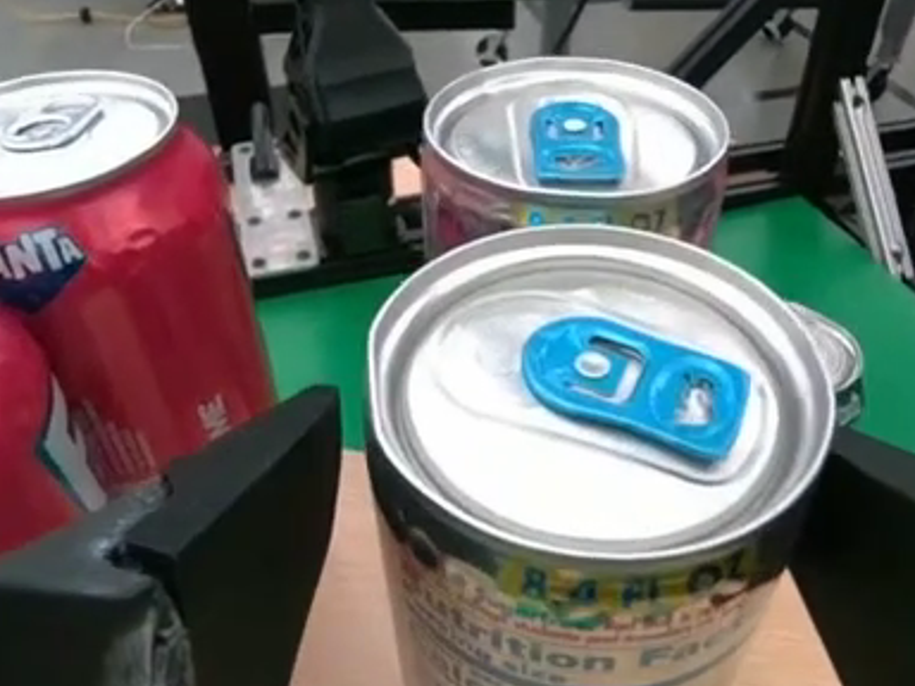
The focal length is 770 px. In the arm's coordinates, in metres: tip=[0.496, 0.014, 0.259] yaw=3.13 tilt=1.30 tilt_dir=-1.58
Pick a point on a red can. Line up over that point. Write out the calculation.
Red can: pixel (53, 172)
Where the gripper would land: (556, 435)
Offset right in the picture ≈ -0.092 m
Offset up in the picture ≈ 0.055 m
Picture right, in the arm's axes = (cos(yaw), sin(yaw)) = (cos(3.13), sin(3.13)) = (-1.000, 0.012)
Picture up, in the arm's axes = (-sin(yaw), cos(yaw)) = (-0.012, -1.000)
Move = offset right × picture right + offset up × picture up = -0.092 × (-1.000, 0.012) + 0.055 × (-0.012, -1.000) = (0.091, -0.056) m
New position = tip + move = (0.496, 0.014) + (0.091, -0.056) = (0.587, -0.042) m
Distance to move = √(0.091² + (-0.056)²) = 0.107 m
Lined up already (within 0.02 m)? 0.107 ≥ 0.02, so no
